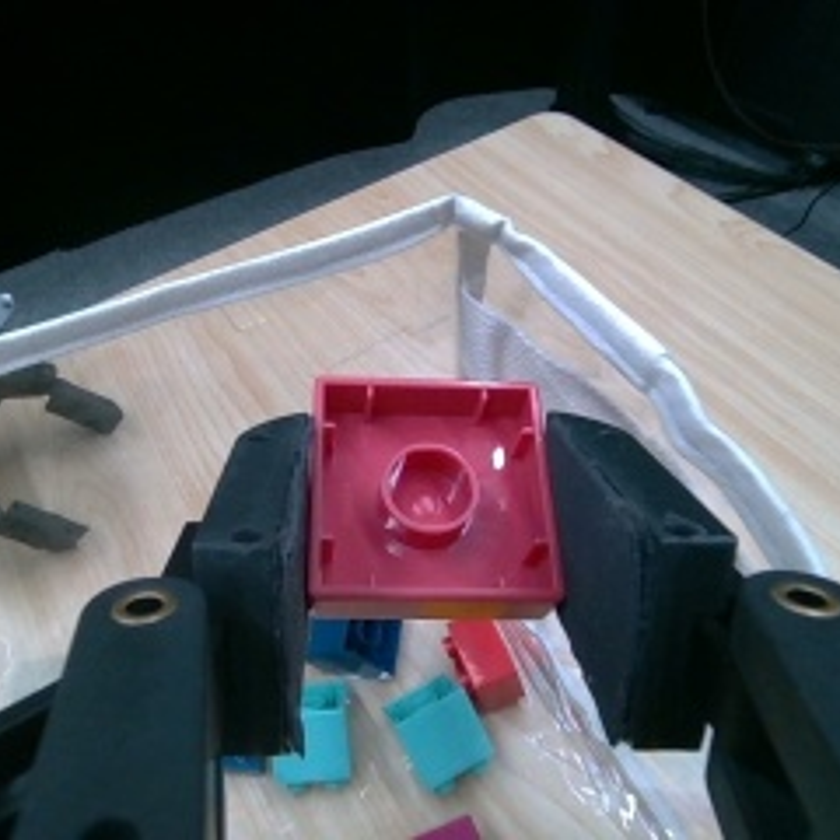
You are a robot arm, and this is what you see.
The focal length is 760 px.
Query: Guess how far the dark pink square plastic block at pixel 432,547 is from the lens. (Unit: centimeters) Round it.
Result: 10 centimetres.
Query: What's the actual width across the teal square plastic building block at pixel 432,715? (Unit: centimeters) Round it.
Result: 3 centimetres.
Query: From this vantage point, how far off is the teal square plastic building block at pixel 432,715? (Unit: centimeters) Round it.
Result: 30 centimetres.
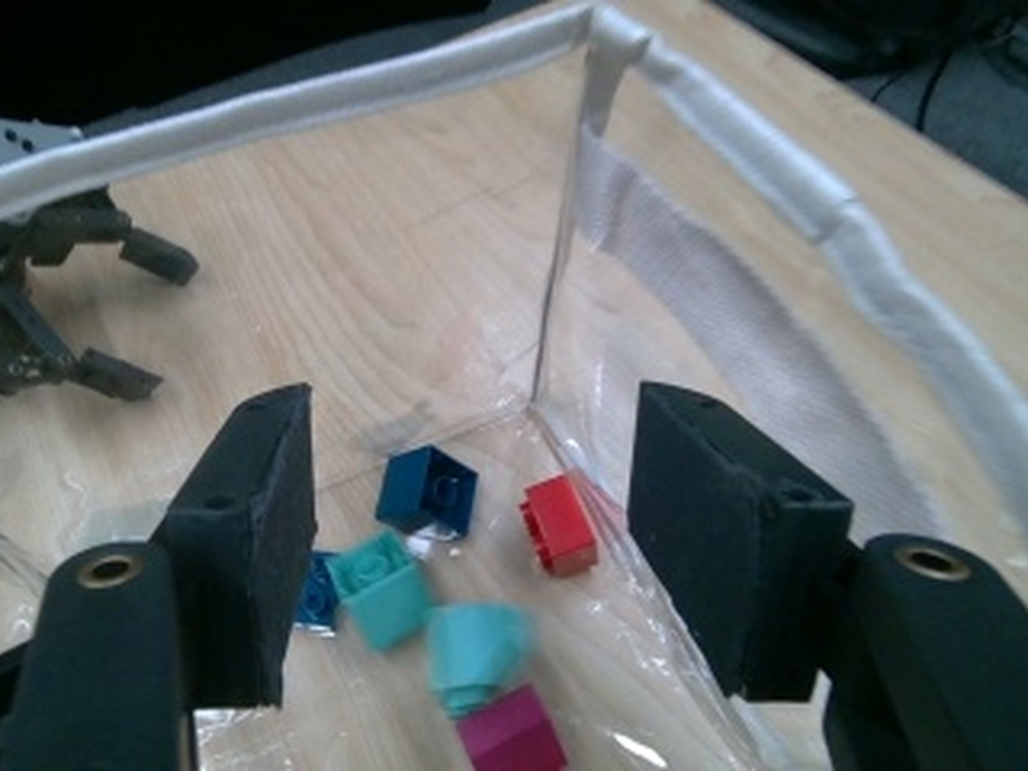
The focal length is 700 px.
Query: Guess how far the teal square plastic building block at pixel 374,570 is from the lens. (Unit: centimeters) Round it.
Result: 29 centimetres.
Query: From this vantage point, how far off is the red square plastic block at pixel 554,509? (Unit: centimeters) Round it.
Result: 28 centimetres.
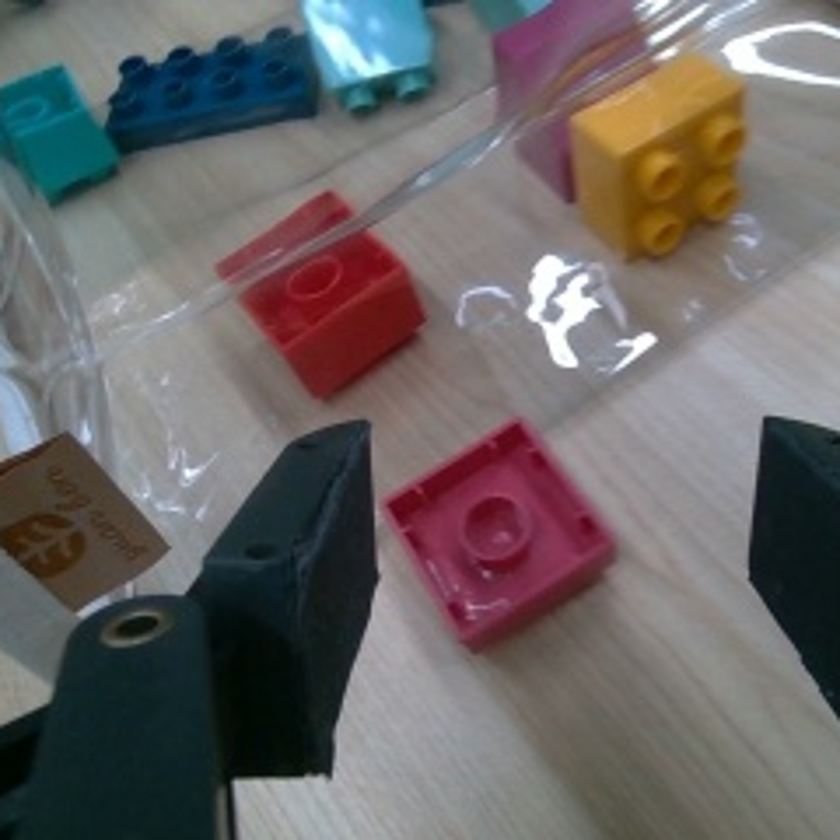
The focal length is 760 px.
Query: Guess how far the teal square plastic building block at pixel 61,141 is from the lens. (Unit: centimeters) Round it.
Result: 21 centimetres.
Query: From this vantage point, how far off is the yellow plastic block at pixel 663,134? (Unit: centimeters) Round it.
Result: 15 centimetres.
